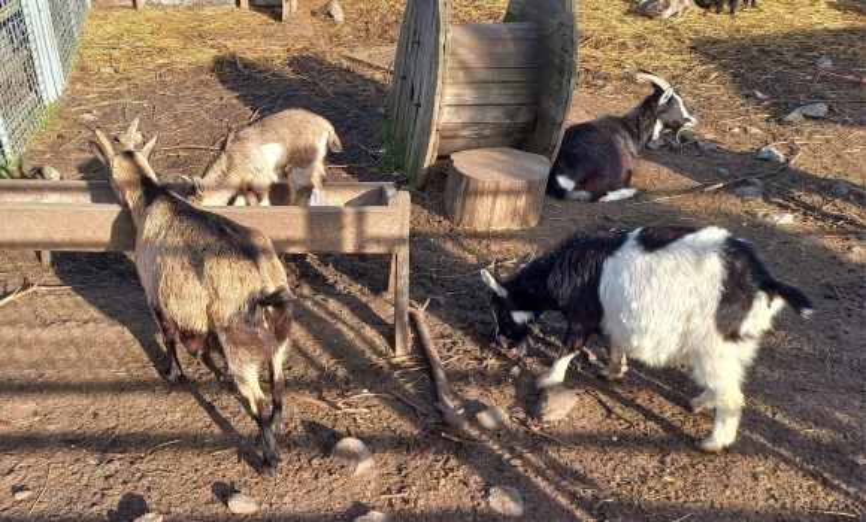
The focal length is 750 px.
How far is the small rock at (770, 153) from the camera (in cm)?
738.7
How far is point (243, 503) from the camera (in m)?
3.457
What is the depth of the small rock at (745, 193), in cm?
675.0
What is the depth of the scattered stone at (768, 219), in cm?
632.8
